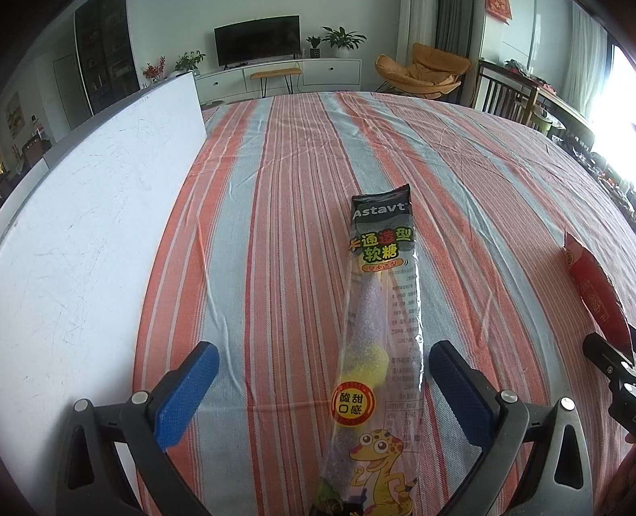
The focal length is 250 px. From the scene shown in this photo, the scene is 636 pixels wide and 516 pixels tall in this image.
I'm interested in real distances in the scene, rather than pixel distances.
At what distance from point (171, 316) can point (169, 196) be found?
11.5cm

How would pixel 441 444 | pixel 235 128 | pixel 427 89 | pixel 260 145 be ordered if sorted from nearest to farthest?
pixel 441 444 → pixel 260 145 → pixel 235 128 → pixel 427 89

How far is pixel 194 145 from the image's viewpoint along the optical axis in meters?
0.238

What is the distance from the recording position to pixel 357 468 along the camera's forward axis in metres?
0.067

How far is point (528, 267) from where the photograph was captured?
138 millimetres

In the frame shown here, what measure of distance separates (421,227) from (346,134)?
0.162m

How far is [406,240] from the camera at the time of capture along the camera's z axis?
0.431 ft

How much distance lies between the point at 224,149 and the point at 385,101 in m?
0.302

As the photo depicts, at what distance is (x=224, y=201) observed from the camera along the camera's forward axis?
0.185 meters

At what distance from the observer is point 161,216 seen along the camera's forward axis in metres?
0.168

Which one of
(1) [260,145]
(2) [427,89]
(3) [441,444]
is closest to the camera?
(3) [441,444]

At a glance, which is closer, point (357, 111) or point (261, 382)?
point (261, 382)

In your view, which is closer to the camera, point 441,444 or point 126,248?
point 441,444

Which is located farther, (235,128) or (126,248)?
(235,128)

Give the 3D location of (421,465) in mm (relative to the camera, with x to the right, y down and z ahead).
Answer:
(45, 89, 72)

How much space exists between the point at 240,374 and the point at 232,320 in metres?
0.029

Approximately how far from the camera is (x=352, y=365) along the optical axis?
9.8 centimetres

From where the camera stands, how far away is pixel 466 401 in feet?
0.212

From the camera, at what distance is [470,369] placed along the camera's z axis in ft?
0.244

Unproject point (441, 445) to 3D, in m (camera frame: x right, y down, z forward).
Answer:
(0.055, 0.083, 0.077)

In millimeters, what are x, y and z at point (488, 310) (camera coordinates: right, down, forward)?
(101, 29, 120)

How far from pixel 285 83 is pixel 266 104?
7.438 feet

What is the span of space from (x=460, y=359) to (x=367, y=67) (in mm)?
2820
